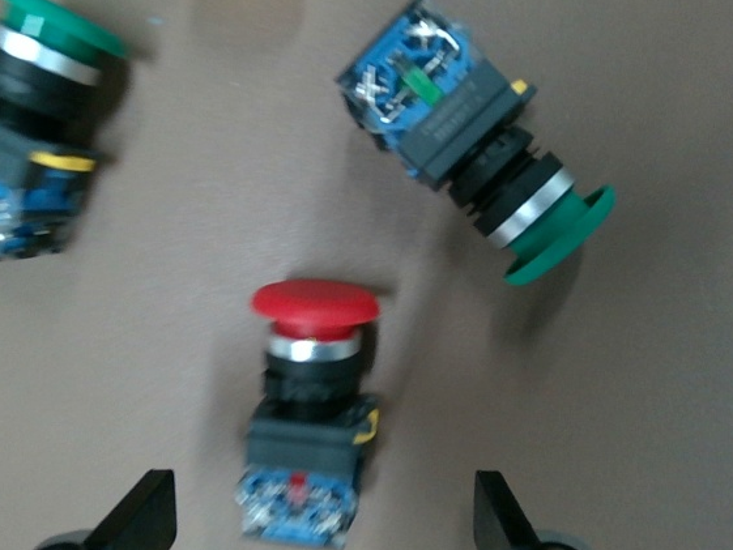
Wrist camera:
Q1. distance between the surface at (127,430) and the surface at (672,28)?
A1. 22.7 centimeters.

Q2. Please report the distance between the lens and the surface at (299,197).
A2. 17.1 centimeters.

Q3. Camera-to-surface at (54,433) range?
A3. 18.5 centimeters.

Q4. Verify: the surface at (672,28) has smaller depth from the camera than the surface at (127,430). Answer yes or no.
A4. Yes.

